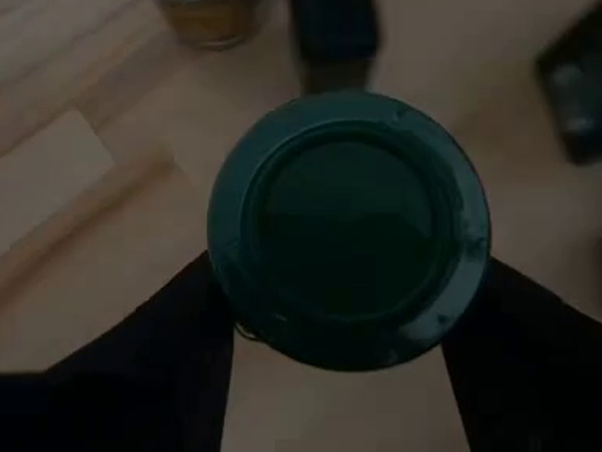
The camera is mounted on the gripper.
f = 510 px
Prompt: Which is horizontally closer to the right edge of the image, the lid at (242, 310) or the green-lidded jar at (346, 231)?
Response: the green-lidded jar

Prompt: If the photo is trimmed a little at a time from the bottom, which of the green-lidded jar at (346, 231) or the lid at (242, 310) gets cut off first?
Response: the lid

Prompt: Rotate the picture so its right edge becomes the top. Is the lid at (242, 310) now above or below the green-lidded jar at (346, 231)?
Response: below

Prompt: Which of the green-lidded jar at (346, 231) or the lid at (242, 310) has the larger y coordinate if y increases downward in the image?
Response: the lid

